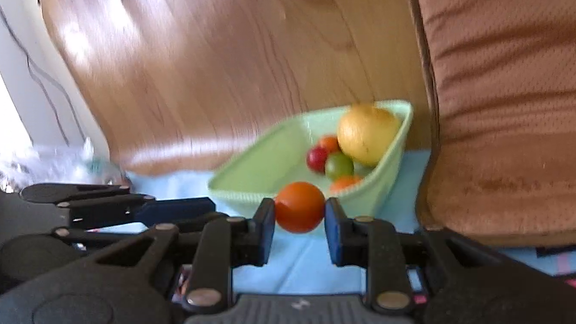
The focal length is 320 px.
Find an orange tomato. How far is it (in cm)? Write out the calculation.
Pixel: (299, 207)
Edges: (299, 182), (299, 233)
Size in pixels = 233 − 182 = 51 px
True size ≈ 2.4 cm
Distance from the camera = focal length × true size / size in pixels = 320 × 2.4 / 51 = 15.1 cm
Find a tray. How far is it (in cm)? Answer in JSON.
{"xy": [263, 172], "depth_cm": 35.3}
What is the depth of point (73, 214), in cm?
13.1
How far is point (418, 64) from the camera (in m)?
0.31
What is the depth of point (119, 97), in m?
0.58
